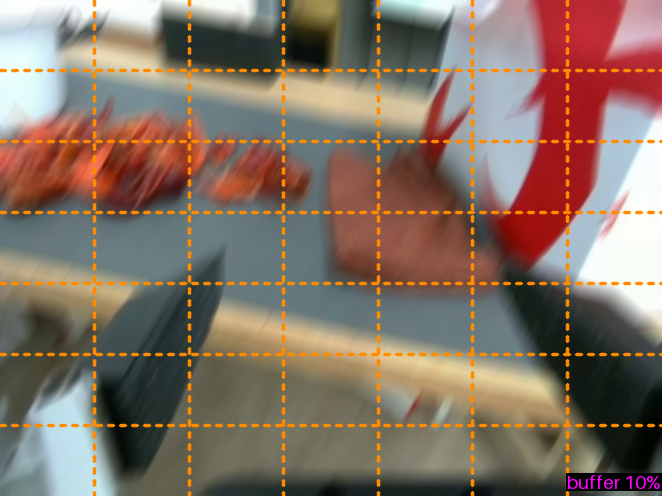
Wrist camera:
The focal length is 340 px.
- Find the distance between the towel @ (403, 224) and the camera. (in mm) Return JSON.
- {"estimate_mm": 309}
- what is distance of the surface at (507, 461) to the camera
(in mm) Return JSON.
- {"estimate_mm": 1075}
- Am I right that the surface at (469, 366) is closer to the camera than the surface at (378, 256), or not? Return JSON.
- {"estimate": true}
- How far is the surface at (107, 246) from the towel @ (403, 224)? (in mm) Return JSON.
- {"estimate_mm": 251}
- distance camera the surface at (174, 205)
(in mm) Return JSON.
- {"estimate_mm": 327}
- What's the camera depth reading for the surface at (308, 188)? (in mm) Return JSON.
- {"estimate_mm": 370}
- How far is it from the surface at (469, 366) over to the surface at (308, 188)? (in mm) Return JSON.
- {"estimate_mm": 214}
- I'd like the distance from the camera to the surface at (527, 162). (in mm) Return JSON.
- {"estimate_mm": 297}
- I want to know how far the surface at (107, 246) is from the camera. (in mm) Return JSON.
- {"estimate_mm": 271}
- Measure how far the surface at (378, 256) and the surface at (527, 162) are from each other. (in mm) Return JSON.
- {"estimate_mm": 151}
